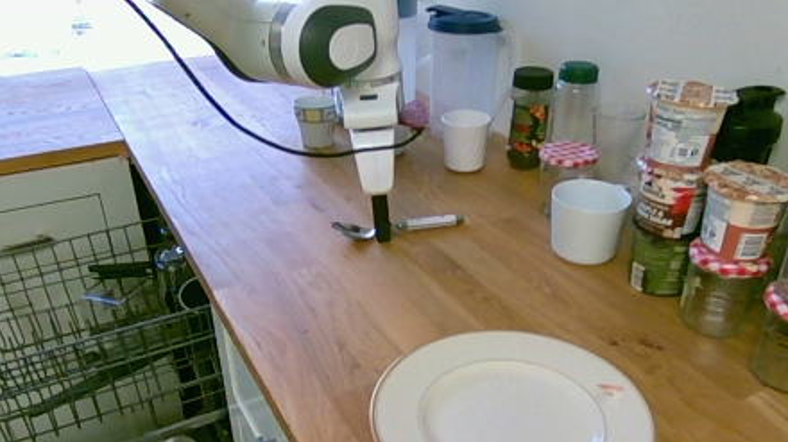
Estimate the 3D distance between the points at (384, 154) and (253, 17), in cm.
20.6
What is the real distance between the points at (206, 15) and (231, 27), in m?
0.04
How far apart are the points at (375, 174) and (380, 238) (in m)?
0.13
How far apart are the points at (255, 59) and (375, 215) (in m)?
0.24
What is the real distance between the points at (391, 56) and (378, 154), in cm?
12.1
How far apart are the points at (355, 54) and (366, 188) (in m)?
0.15
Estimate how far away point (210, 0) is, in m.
0.74
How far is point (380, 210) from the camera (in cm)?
90.2
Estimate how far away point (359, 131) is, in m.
0.81
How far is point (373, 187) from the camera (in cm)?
83.0
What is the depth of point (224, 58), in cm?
79.9
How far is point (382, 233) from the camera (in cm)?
92.7
